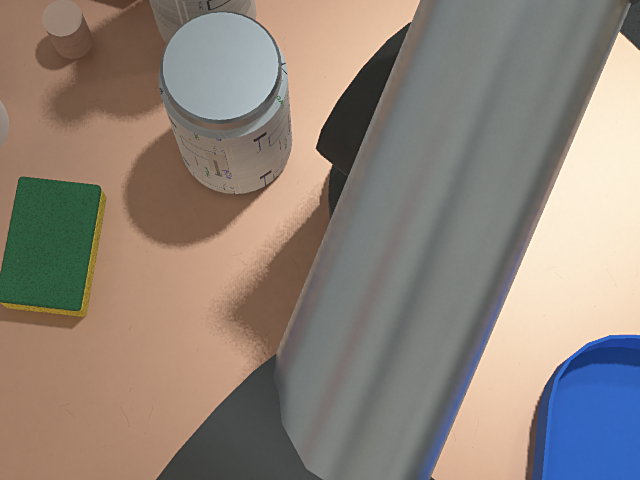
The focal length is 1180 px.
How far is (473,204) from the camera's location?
0.460 m

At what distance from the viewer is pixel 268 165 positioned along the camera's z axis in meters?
0.816

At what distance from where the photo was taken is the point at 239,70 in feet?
2.386

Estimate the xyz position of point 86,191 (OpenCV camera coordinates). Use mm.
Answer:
(-164, -34, 829)

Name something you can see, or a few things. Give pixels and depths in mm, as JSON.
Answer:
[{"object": "sponge", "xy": [52, 246], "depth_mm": 819}, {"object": "cylinder", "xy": [67, 29], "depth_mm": 847}]

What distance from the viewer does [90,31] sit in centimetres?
89.0

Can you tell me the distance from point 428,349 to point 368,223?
5.5 centimetres

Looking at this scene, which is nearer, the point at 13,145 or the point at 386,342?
the point at 386,342

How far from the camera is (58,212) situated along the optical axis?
0.825 metres

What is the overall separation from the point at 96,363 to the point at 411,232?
0.421 meters

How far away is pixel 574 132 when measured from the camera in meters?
0.487

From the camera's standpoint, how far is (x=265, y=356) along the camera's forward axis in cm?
82.6

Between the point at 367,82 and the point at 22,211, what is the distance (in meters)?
0.283

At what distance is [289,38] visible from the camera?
88.8 cm

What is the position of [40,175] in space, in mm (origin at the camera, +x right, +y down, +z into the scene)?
(-204, -47, 860)

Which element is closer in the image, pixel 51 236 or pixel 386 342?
pixel 386 342

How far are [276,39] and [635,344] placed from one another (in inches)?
13.53
